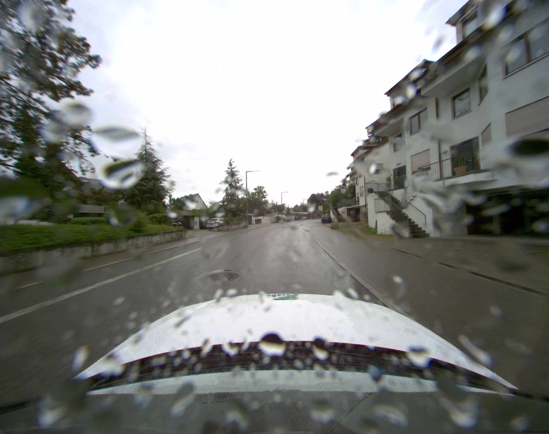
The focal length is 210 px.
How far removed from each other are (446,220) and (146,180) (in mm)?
25190

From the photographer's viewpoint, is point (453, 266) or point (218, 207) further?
point (218, 207)

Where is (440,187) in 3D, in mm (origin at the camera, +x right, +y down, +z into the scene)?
(8510, -1463, 10816)

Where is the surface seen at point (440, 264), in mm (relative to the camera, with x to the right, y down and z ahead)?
(4431, 1304, 5630)

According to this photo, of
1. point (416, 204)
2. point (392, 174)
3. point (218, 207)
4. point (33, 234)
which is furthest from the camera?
point (218, 207)

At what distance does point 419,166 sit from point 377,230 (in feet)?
17.0

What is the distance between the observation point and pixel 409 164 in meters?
14.9

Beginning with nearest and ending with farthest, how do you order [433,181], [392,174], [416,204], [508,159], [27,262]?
[27,262] → [508,159] → [433,181] → [416,204] → [392,174]

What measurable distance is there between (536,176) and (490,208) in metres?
6.60

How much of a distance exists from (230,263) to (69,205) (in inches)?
287

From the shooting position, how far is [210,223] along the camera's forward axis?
2460 centimetres

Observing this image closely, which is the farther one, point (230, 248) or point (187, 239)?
point (187, 239)

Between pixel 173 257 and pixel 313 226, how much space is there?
2335cm

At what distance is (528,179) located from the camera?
7.92m

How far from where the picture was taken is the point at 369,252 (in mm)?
7945

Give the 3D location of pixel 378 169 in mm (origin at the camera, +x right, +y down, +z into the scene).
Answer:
(13567, -6166, 27868)

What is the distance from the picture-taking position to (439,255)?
6.62 metres

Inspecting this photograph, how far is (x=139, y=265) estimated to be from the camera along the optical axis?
6.80 m

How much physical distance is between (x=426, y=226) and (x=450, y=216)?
1.43 meters

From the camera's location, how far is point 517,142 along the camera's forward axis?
8174 millimetres

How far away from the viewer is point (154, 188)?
69.2 feet

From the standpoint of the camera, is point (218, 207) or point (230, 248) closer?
point (230, 248)

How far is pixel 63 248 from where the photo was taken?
6.75 m
